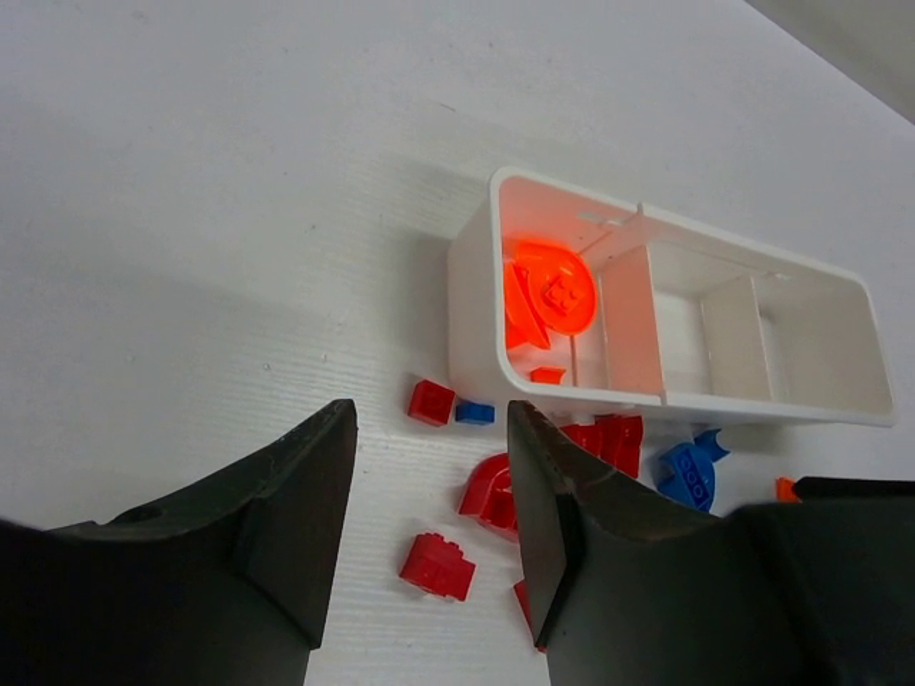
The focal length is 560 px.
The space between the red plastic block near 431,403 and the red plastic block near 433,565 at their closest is 5 centimeters.
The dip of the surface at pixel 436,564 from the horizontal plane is 1 deg.
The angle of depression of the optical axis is 58 deg.
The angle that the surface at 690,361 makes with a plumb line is 88 deg.
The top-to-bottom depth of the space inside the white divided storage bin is 6 centimeters.
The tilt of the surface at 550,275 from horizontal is 7 deg.
